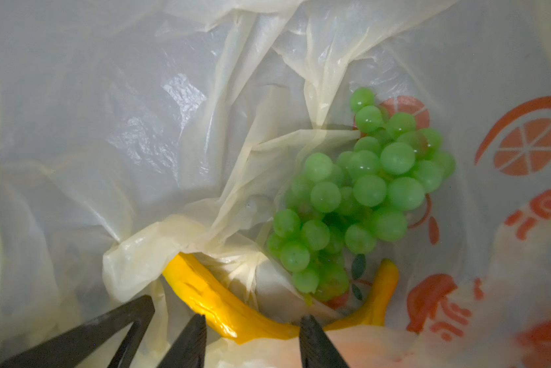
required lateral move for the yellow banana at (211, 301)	left
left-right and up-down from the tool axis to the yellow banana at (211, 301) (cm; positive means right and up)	(-3, -4)
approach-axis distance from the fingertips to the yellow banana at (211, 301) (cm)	4
